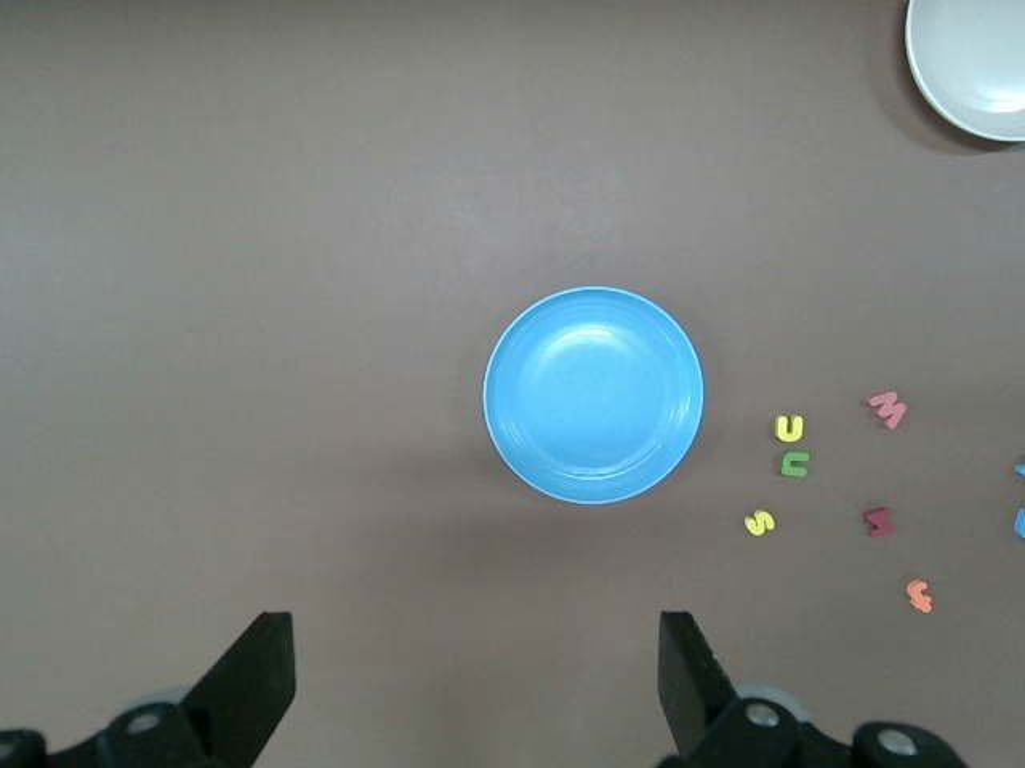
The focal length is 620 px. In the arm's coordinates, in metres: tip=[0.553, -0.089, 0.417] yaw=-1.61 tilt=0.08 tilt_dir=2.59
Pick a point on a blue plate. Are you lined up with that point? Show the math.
Blue plate: pixel (593, 380)
Spot straight below the gripper: (523, 389)
Error right in the image: about 0.065 m
Error up in the image: about 0.007 m
Image right, in the arm's axes = (cos(yaw), sin(yaw)) = (cos(-1.61), sin(-1.61)) = (-0.039, -0.999)
Image up, in the arm's axes = (-sin(yaw), cos(yaw)) = (0.999, -0.039)
Move = error right * image right + error up * image up = 0.065 * (-0.039, -0.999) + 0.007 * (0.999, -0.039) = (0.004, -0.065) m
New position = tip + move = (0.553, -0.089) + (0.004, -0.065) = (0.557, -0.154) m
Distance to move = sqrt(0.004^2 + (-0.065)^2) = 0.065 m
Lined up (within 0.02 m)? 0.065 >= 0.02, so no
